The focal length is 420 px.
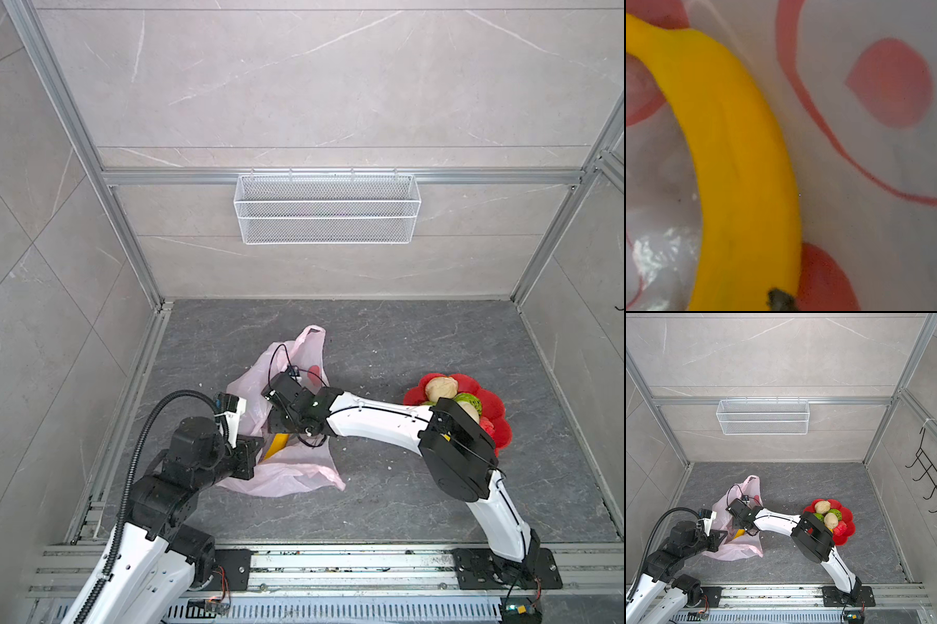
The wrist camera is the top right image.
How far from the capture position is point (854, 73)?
0.14 m

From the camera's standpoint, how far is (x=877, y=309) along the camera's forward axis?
5.72 inches

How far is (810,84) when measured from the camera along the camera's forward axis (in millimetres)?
140

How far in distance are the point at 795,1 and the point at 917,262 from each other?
0.08m

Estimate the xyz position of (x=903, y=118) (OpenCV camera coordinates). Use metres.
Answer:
(0.033, -0.011, 0.138)

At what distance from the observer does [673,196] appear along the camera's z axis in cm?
14.4

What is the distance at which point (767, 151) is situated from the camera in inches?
5.01

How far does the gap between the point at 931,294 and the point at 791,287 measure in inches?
1.59

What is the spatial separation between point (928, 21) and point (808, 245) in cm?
7.2

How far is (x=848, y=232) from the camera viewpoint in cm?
14.3

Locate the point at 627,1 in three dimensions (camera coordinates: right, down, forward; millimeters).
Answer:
(-57, -54, 143)

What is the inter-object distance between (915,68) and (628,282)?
11.4 centimetres

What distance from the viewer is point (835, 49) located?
13.7 centimetres

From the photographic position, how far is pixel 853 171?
0.14 m

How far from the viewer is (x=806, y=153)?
0.467 ft

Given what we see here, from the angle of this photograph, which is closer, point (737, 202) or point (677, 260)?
point (737, 202)

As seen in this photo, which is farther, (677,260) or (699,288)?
(677,260)

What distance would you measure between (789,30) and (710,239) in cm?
6.6

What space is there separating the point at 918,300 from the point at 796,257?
0.119 feet

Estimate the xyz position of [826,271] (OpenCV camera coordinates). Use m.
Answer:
(0.011, 0.032, 0.146)
